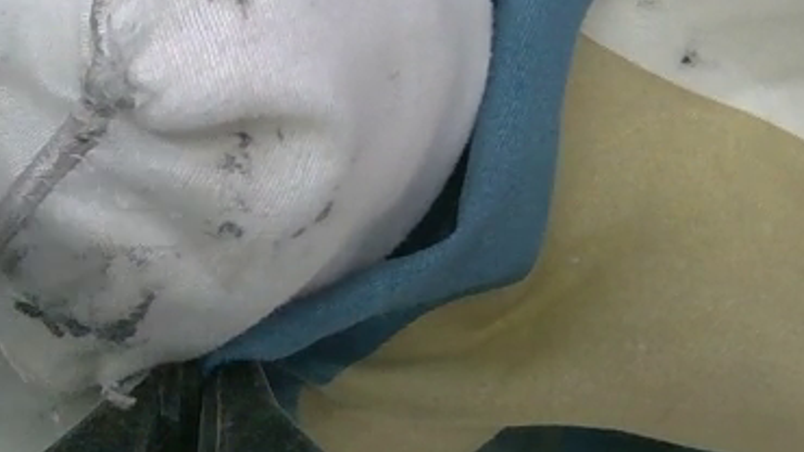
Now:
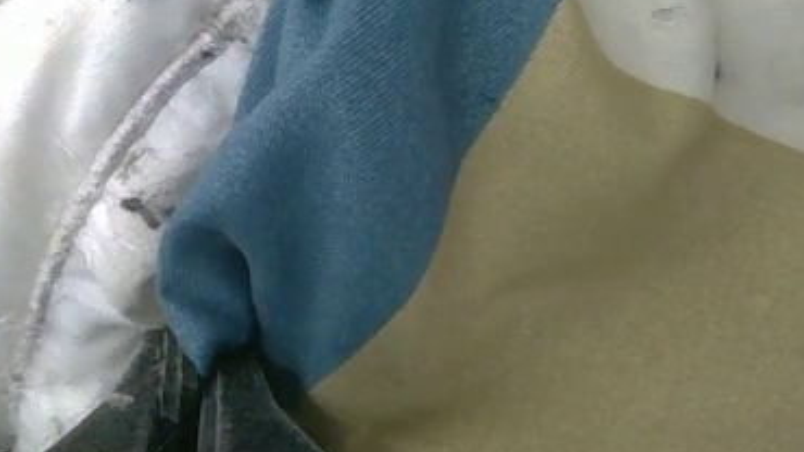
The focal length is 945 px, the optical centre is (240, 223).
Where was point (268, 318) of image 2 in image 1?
moved
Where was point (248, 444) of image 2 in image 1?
on the gripper
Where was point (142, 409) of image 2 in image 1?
on the gripper
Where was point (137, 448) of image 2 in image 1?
on the gripper
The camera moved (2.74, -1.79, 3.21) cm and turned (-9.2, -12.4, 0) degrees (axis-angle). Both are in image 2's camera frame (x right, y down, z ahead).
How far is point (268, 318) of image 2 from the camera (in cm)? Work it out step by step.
Match in image 1: it moved, so can't triangulate
Depth ≈ 11.8 cm
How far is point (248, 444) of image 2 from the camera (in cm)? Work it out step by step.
Match in image 1: it moves with the camera, so can't triangulate
Depth ≈ 9.2 cm
